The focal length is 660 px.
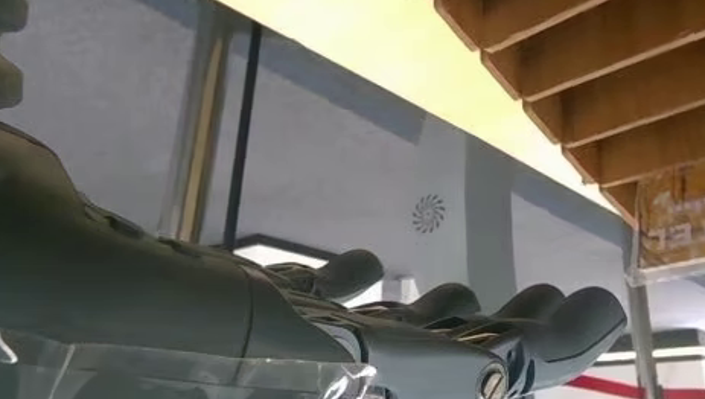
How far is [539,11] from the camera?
0.196m

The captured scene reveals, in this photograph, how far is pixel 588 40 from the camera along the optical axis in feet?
0.672

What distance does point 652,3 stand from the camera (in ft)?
0.618

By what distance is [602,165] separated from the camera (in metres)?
0.244

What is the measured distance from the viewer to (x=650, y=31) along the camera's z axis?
0.614 feet

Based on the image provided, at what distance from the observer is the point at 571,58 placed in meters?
0.209

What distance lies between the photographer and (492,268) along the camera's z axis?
1.483m

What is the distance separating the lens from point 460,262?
4.709ft
